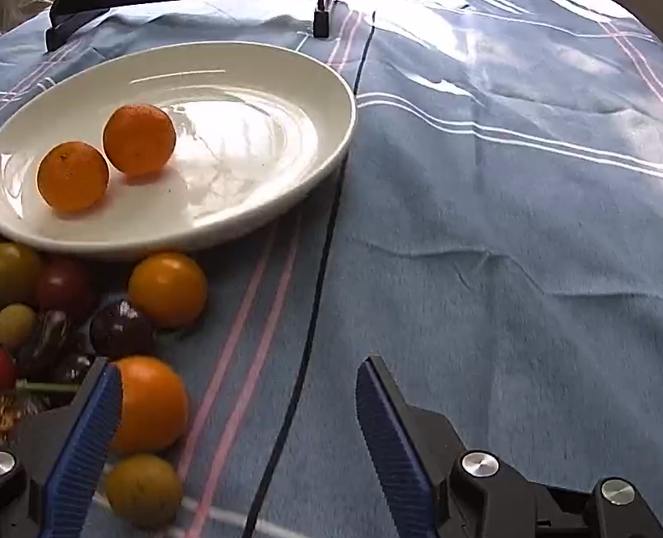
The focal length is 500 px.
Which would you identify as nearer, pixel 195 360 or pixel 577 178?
pixel 195 360

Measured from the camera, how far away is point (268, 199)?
23.2 cm

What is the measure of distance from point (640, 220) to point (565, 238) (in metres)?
0.07

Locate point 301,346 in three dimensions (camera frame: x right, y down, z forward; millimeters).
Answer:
(-13, 34, 218)

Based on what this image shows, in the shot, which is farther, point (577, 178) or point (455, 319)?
point (577, 178)

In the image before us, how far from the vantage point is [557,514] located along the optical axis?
0.243 feet

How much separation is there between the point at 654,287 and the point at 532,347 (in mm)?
98

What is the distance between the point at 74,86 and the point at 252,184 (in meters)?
0.20

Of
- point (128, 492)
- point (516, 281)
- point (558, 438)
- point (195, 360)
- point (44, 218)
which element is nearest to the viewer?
point (128, 492)

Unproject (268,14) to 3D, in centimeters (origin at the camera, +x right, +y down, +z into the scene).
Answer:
(-6.8, -31.0, 54.8)

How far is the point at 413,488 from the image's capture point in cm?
8.3

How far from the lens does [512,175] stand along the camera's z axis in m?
0.31

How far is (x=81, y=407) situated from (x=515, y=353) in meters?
0.18

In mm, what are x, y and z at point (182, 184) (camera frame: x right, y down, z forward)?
(-90, -51, 290)

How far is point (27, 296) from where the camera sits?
21.1 cm

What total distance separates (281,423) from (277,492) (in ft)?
0.10

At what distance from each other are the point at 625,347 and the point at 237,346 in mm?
186

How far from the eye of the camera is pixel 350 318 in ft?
0.74

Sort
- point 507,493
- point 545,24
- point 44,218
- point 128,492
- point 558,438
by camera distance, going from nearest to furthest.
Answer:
point 507,493, point 128,492, point 558,438, point 44,218, point 545,24

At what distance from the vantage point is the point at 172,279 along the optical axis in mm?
208

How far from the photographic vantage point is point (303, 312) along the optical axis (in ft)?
0.76

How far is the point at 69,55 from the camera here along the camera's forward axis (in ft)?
1.55

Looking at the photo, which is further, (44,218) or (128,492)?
(44,218)
